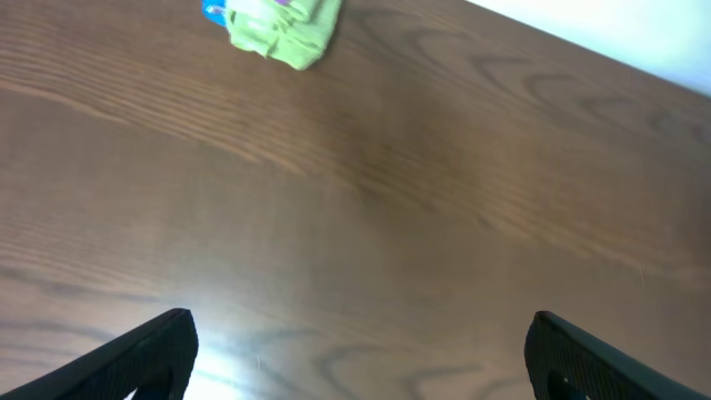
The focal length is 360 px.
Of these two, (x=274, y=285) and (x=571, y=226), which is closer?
(x=274, y=285)

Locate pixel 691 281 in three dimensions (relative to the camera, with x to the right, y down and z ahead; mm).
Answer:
(529, 129, 567)

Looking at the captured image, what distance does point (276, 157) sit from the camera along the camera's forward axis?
46.3cm

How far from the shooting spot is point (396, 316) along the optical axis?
1.501ft

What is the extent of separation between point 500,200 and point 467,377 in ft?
0.80

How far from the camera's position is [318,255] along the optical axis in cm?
45.1

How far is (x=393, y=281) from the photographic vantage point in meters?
0.47

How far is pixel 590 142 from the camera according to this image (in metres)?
0.58

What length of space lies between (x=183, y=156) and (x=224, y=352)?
0.24m

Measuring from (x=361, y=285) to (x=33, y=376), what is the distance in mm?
355

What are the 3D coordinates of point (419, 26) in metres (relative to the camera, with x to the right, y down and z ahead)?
(0.093, -0.266, 0.548)

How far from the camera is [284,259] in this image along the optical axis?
44.1 cm

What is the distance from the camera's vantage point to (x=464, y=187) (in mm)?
513

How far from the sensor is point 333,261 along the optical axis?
0.45m

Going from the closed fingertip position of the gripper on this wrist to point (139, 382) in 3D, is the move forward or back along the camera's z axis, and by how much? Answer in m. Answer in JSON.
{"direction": "back", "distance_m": 0.022}

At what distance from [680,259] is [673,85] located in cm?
31.4

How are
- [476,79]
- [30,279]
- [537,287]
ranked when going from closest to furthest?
1. [30,279]
2. [537,287]
3. [476,79]

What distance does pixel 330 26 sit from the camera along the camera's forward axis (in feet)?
1.52

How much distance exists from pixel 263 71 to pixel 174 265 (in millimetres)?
269

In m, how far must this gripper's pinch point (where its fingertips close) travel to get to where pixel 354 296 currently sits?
0.37

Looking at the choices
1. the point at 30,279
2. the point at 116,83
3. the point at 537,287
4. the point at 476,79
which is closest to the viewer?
the point at 30,279

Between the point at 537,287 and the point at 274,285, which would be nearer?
the point at 274,285

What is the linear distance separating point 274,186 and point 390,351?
0.827 ft

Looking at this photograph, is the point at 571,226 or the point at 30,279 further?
the point at 571,226

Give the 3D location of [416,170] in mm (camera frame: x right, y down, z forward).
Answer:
(80, -42, 501)

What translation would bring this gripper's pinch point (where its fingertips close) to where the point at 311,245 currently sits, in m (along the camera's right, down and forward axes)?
(-0.057, 0.022, 0.356)

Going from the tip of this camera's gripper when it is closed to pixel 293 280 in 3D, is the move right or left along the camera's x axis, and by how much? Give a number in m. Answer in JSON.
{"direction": "left", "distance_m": 0.077}
